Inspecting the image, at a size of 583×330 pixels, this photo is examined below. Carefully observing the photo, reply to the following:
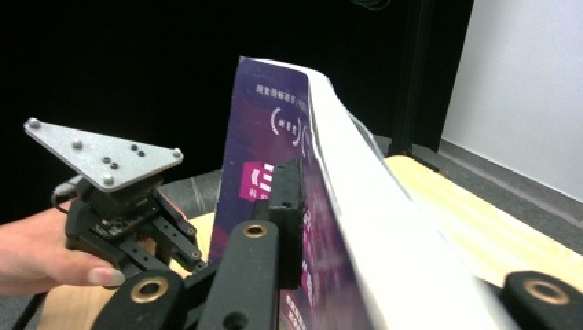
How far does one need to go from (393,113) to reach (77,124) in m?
1.45

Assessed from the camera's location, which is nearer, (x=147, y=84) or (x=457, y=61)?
(x=147, y=84)

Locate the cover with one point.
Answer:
(257,132)

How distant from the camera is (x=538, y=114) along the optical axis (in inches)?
49.34

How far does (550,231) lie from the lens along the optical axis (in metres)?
1.17

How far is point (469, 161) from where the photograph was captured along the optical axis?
1605 mm

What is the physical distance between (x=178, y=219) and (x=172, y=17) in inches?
40.77

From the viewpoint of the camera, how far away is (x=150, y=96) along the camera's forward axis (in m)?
1.14

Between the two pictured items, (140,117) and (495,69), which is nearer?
(140,117)

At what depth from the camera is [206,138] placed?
135.0 cm

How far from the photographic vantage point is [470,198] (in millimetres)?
463

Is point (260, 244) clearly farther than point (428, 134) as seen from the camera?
No

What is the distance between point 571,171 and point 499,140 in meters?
0.30

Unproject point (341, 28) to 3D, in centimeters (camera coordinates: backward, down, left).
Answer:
(-139.3, -64.0, -24.0)

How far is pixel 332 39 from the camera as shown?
4.592 feet

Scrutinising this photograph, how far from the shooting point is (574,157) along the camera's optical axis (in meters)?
1.18

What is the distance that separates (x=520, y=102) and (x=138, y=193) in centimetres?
159.0

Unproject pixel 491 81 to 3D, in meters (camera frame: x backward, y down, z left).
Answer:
(-1.389, -0.390, -0.943)
